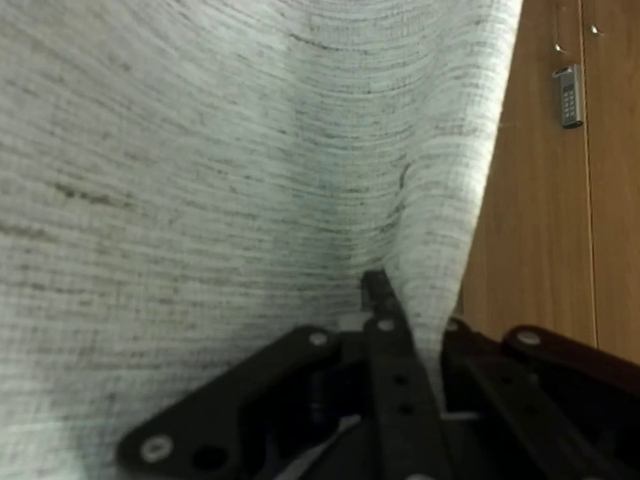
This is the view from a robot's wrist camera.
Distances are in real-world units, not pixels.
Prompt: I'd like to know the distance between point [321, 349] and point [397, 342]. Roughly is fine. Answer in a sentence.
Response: The distance of point [321, 349] from point [397, 342] is about 19 millimetres.

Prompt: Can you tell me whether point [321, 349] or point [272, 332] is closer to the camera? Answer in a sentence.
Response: Of point [321, 349] and point [272, 332], the one in front from the camera's view is point [321, 349].

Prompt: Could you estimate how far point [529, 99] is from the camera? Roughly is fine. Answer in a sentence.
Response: From where the picture was taken, point [529, 99] is about 1177 millimetres away.

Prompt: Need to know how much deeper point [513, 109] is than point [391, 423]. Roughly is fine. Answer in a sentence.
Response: Behind point [391, 423], at a greater camera distance, sits point [513, 109], by 1128 millimetres.

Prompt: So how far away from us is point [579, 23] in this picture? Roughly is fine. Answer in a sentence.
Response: The camera is separated from point [579, 23] by 1081 millimetres.

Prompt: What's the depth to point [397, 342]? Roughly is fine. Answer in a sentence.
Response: Point [397, 342] appears at a camera distance of 120 millimetres.

